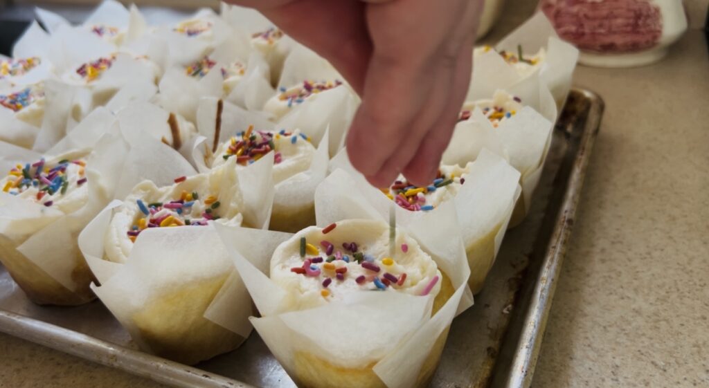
Input: Is point <289, 276> or point <536, 151> the nearer one?
Options: point <289, 276> | point <536, 151>
Output: point <289, 276>
Input: How far away from the viewer does point <266, 142> sit?
Options: 30 cm | 51 cm
Output: 51 cm
Input: From the camera, how far is the cupcake near <170, 267>?
Options: 41 cm | 69 cm
Output: 41 cm
Input: At what distance from the camera does point <586, 216> appear?
Options: 50 cm | 94 cm
Output: 50 cm
